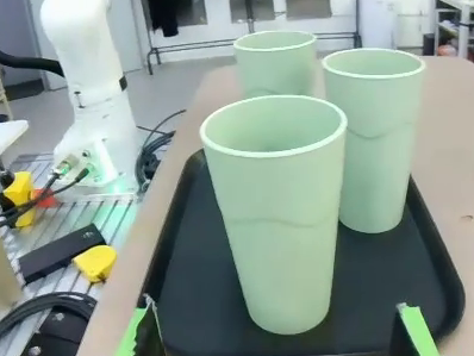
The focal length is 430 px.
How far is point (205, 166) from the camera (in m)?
0.543
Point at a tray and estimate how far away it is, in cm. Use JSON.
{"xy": [400, 266], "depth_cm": 36.3}
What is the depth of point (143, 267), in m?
0.391
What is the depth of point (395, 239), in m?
0.392
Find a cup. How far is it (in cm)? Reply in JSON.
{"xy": [294, 198], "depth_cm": 23.5}
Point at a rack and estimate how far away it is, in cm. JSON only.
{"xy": [155, 51], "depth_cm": 394.3}
